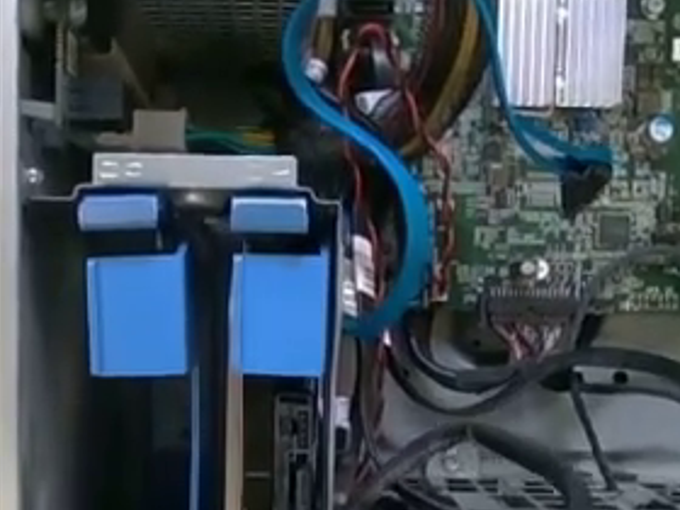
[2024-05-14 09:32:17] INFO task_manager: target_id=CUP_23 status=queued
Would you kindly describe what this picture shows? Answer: It shows the inside of a computer, with two blue tabs on a bay at the left, a green circuit board with a silver heatsink at the upper right, and various cables running between them.
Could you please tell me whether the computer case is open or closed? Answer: The case is open, with its internal parts exposed.
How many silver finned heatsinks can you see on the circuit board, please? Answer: Just one.
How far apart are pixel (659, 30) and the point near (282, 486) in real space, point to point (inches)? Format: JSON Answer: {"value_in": 9.2}
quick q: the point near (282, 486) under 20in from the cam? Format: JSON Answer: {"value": true}
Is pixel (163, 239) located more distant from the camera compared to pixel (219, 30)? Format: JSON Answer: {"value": false}
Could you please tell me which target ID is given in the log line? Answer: The target ID in the log line is CUP_23.
